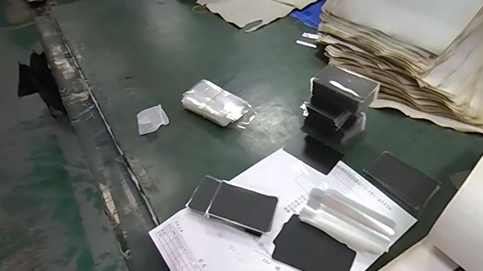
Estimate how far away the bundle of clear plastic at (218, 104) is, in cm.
57.7
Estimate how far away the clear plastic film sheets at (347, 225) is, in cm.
42.3
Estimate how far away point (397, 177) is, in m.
0.47
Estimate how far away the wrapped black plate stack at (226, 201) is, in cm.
44.3
